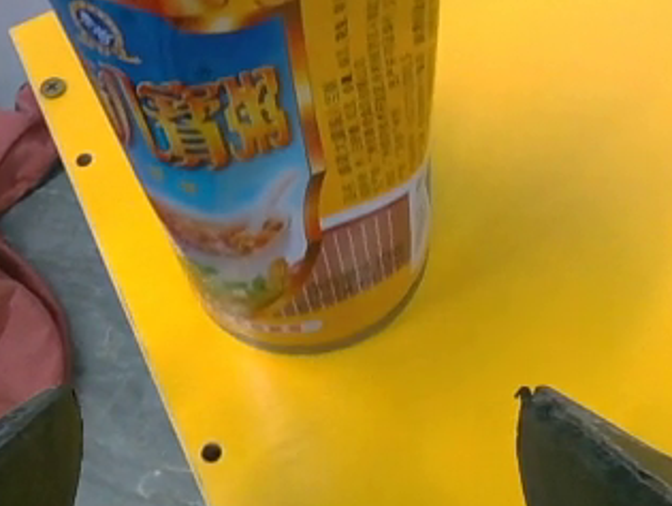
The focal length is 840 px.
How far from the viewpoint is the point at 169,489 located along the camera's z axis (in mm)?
546

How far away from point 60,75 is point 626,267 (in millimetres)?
180

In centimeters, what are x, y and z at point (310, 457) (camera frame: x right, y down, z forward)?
(-0.6, 4.8, 19.3)

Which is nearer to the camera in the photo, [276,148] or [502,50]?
[276,148]

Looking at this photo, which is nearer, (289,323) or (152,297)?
(289,323)

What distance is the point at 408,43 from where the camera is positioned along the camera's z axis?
0.14 meters

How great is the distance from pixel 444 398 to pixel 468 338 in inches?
0.67

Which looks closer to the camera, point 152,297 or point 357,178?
point 357,178

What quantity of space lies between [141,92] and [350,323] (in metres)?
0.09

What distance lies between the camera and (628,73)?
0.796 feet

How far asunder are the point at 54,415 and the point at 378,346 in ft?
0.31

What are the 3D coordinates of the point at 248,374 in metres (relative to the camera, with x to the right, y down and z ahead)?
(-0.022, 0.031, 0.206)

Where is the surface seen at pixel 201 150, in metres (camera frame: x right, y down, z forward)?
(-0.022, -0.017, 0.138)

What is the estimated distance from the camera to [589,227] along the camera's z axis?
218 mm

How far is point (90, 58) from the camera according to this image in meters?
0.13

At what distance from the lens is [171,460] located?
55.7 centimetres

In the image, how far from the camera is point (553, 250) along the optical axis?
215 mm

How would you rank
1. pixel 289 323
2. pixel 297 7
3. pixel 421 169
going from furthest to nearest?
pixel 289 323 > pixel 421 169 > pixel 297 7

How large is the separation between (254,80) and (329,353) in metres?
0.09

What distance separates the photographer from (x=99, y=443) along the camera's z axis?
1.868 ft

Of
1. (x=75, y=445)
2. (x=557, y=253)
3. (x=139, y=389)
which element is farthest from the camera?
(x=139, y=389)

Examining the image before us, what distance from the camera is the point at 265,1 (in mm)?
119
